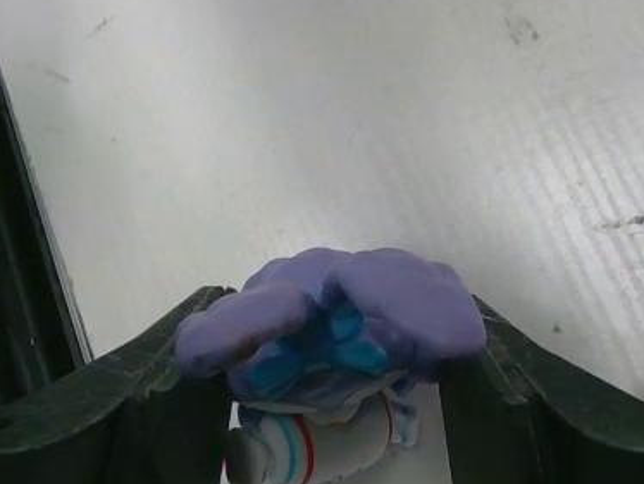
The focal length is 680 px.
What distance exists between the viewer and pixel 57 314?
0.632 feet

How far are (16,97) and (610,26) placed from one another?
0.167 meters

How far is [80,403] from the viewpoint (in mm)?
84

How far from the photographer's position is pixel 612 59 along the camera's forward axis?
6.10 inches

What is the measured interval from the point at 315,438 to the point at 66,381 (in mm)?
54

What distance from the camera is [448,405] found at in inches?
5.27

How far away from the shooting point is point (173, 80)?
18.7cm

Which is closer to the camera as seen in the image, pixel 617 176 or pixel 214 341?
pixel 214 341

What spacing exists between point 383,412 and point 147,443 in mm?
67

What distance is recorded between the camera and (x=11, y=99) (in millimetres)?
203

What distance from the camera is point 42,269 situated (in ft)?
0.640

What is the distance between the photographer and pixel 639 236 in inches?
5.97

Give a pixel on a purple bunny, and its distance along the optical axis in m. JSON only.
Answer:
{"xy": [345, 317], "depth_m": 0.115}

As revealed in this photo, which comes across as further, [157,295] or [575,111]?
[157,295]

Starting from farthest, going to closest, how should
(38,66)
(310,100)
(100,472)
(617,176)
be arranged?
1. (38,66)
2. (310,100)
3. (617,176)
4. (100,472)

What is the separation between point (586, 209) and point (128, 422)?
4.58 inches

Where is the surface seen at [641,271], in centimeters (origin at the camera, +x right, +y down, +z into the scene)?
(7.2, 0.7, 15.1)

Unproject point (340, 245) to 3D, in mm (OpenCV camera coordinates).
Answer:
(5, 1, 171)
